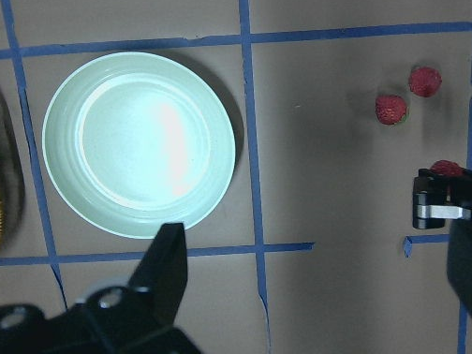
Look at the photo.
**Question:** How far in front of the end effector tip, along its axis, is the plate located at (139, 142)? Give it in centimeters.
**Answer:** 30.5 cm.

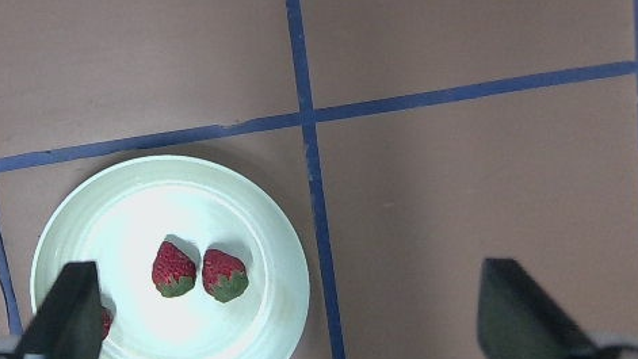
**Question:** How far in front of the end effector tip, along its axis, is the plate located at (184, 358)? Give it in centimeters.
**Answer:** 32.0 cm.

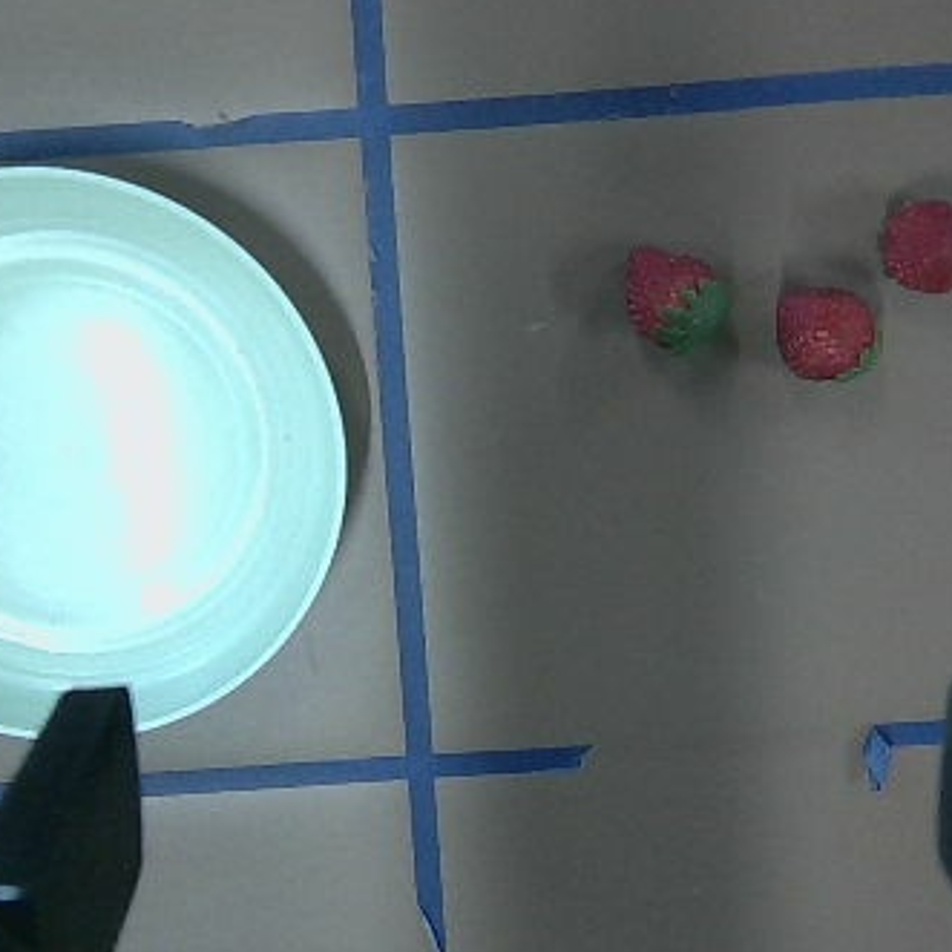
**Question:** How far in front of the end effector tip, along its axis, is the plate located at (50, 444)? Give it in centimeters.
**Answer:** 30.6 cm.

